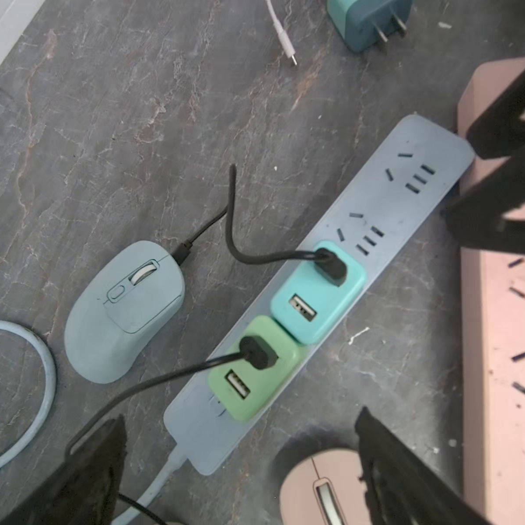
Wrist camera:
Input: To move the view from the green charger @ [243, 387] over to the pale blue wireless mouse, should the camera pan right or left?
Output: left
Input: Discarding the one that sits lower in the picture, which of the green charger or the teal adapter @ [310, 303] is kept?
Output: the teal adapter
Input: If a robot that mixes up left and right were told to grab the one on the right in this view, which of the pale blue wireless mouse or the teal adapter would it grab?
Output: the pale blue wireless mouse
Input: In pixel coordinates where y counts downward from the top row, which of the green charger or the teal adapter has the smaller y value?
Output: the teal adapter
